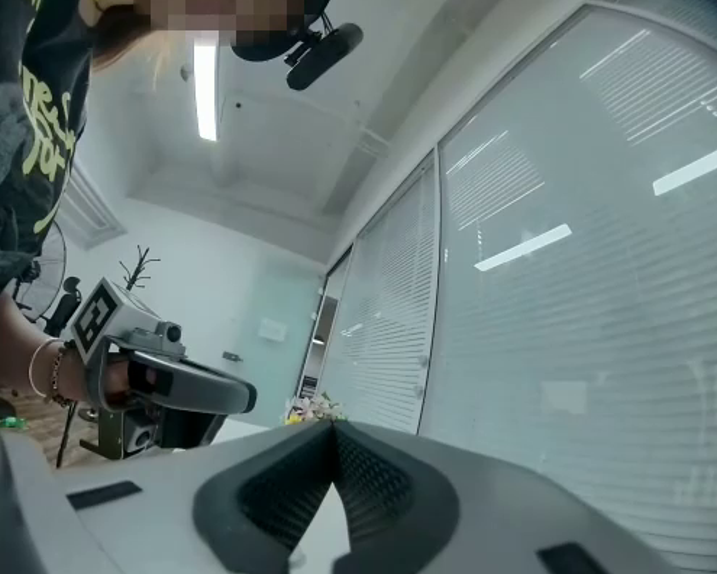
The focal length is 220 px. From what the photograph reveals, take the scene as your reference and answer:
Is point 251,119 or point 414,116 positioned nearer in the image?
point 414,116

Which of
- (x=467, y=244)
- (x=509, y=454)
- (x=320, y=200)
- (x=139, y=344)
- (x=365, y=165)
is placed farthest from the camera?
(x=320, y=200)

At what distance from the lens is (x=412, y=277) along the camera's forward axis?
0.969 metres

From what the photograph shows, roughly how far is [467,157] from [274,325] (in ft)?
7.569

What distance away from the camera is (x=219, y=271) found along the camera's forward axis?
7.570ft

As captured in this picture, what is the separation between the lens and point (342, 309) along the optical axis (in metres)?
1.718

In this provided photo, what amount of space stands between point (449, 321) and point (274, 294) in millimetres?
2244

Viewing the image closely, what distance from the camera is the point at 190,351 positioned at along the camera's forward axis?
1858 mm

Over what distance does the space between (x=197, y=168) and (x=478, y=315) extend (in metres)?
3.956

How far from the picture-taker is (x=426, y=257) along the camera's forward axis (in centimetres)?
91.5

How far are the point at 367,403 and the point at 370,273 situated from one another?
85.6cm

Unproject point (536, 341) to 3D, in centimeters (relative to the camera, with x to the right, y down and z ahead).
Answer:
(38.4, 10.5, 39.3)

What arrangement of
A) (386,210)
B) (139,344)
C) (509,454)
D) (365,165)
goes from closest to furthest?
1. (139,344)
2. (509,454)
3. (386,210)
4. (365,165)

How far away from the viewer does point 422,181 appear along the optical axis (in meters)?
1.249

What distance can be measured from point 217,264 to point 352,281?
175.7 cm

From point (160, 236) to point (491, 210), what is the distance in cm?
328.6

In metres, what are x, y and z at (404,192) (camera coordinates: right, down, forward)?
(0.322, -0.652, 1.456)

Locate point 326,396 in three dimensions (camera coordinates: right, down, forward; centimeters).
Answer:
(-9.3, 33.2, 60.3)

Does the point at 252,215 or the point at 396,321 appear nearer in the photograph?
the point at 396,321

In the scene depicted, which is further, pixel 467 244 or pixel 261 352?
pixel 261 352

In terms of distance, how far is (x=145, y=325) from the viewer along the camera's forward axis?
0.147 m

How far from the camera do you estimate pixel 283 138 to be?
7.698ft

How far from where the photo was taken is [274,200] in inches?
118.98
